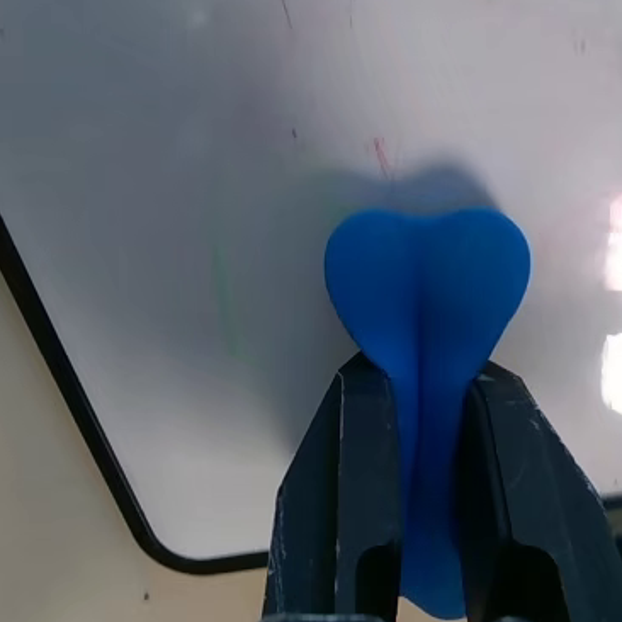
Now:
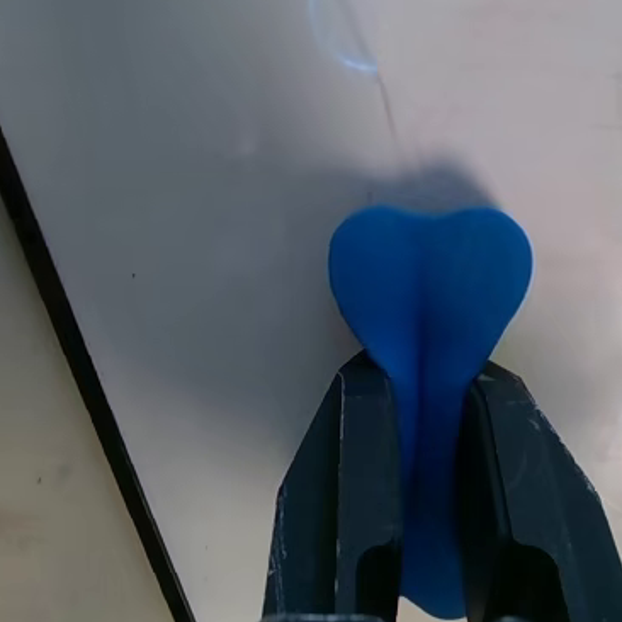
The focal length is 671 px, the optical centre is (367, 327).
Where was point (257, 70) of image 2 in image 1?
out of view
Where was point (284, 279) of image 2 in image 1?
[184, 53]
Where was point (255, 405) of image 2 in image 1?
[163, 208]
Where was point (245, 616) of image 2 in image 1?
[173, 448]
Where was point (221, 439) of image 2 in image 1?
[129, 249]
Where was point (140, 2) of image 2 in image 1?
out of view
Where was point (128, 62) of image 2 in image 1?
out of view
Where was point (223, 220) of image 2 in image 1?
out of view
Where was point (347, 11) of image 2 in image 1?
out of view
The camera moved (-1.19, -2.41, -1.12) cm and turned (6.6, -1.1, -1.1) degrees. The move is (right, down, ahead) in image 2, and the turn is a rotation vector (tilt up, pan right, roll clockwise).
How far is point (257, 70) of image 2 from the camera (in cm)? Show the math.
Match in image 1: out of view, so can't triangulate
Depth: about 11.6 cm
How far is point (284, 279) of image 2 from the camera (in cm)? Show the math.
Match in image 1: (184, 53)
Lens distortion: small
Without the rotation = (184, 53) rotated by (-6.6, 1.1, 1.1) degrees = (209, 137)
Shift in y = 137 - 279 = -142 px
Pixels from centre = 137 - 327 = -190 px
Depth = (focal length * move down - pixels from centre * move ahead) / shift = (671 * (-2.41) - (-190) * (-1.12)) / (-142) = (-1617.11 - 212.8) / (-142) = -1829.91 / (-142) = 12.9 cm
